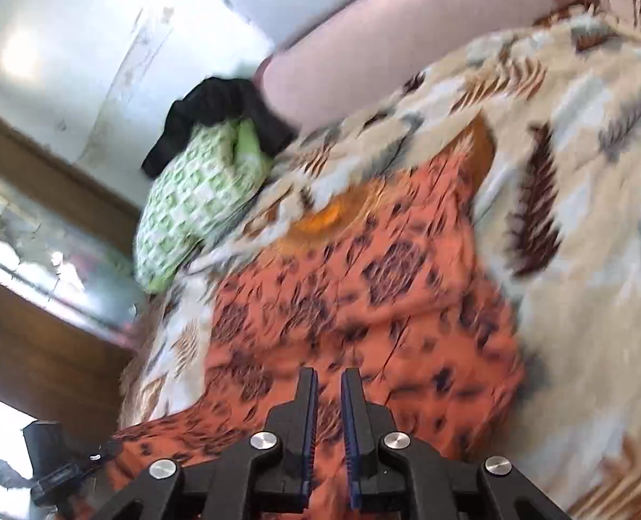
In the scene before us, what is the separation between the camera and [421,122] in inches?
18.56

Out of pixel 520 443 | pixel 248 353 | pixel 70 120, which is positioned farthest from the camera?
pixel 70 120

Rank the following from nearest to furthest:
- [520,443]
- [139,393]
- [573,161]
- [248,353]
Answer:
[520,443] → [573,161] → [248,353] → [139,393]

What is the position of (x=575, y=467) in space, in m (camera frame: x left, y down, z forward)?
(-0.177, 0.138, 0.140)

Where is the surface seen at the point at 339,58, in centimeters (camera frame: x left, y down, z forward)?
(-3.6, -39.8, 55.7)

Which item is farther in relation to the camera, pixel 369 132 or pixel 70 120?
pixel 70 120

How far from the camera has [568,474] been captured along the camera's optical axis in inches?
5.52

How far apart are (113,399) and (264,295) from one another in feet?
3.27

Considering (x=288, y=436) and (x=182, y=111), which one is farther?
(x=182, y=111)

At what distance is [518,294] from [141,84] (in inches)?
47.78

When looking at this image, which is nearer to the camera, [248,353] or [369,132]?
[248,353]

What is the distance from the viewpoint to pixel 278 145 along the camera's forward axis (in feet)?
2.30

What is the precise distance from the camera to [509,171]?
0.31 metres

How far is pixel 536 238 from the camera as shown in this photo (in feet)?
0.86

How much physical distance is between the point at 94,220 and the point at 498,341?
146.4 cm

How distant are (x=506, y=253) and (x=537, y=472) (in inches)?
7.87

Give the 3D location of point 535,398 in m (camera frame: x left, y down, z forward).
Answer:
(-0.163, 0.101, 0.193)

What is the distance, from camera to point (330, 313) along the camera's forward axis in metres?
0.37

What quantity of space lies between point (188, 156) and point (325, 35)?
16.40 inches

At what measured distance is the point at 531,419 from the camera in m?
0.19

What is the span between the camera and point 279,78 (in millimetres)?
649

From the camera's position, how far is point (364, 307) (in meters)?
0.35

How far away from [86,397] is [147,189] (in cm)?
93.6
